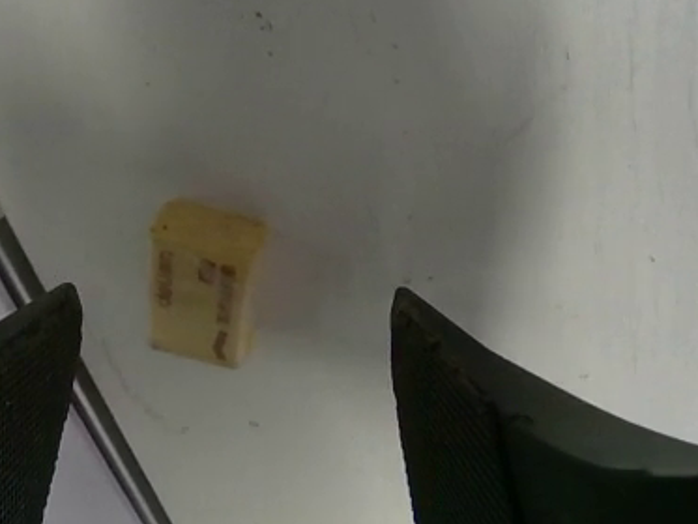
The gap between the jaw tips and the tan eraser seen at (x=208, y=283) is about 0.3 inches.
